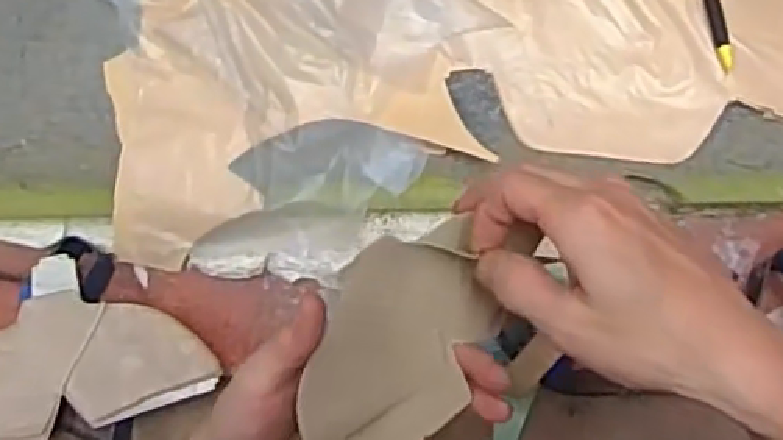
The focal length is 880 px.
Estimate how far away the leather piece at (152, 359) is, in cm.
55.2
